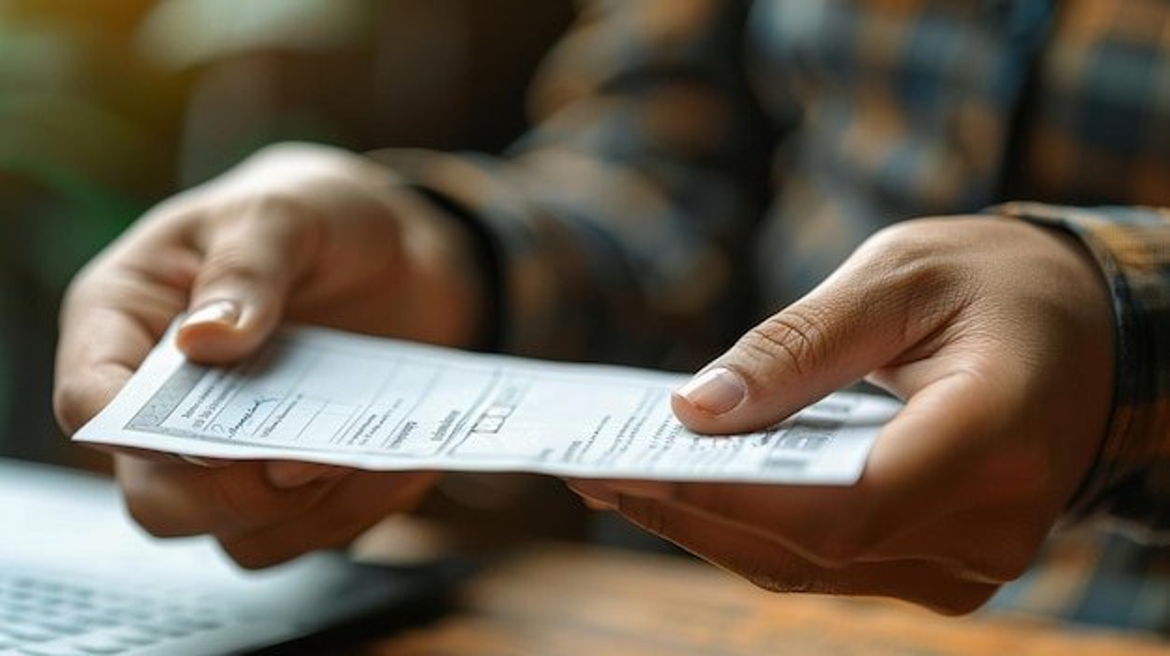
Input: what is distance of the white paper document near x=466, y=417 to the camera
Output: about 523 mm
